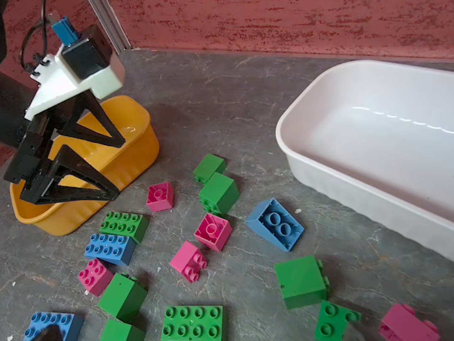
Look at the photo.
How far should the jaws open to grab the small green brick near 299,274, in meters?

roughly 0.040 meters

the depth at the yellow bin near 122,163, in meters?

That's 0.433 meters.

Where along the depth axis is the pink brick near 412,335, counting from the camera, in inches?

Roughly 8.3 inches from the viewpoint.

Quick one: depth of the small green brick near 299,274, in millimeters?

Roughly 263 millimeters.

